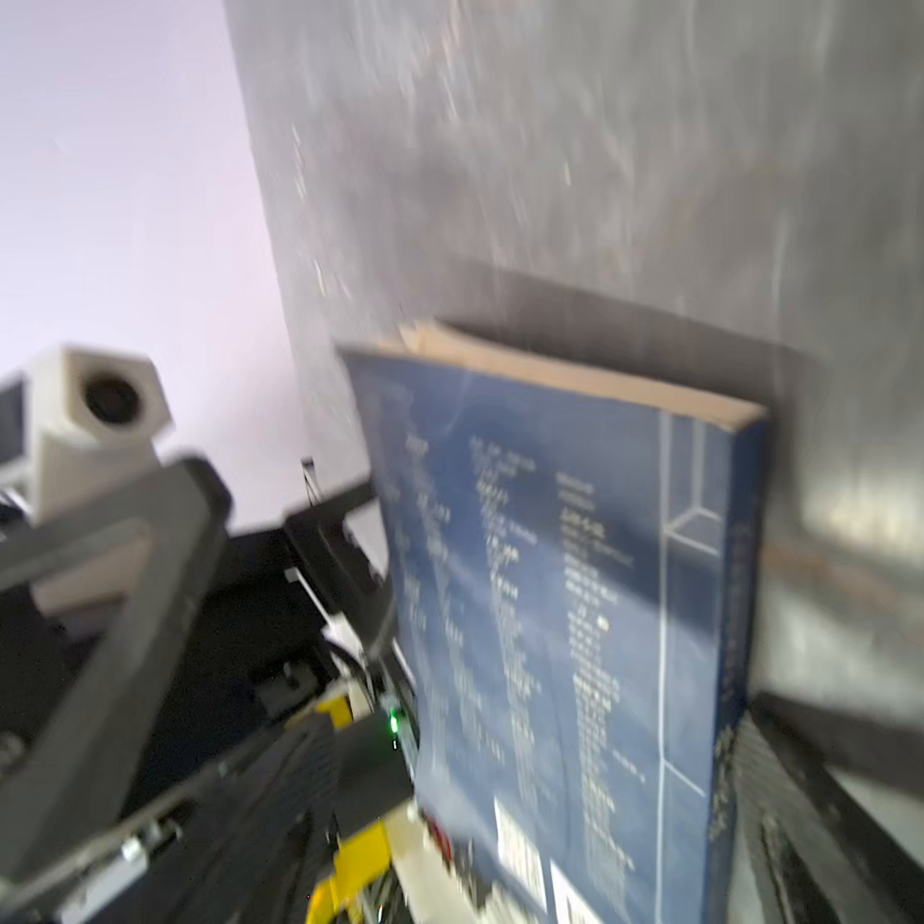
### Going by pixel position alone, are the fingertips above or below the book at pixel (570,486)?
Below.

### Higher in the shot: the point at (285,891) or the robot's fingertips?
The robot's fingertips.

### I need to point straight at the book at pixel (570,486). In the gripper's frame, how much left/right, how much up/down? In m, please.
Right by 0.008 meters / up by 0.036 meters.

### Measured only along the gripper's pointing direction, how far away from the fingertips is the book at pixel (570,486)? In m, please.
~0.024 meters.

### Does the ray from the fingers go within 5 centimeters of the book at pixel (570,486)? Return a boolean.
True

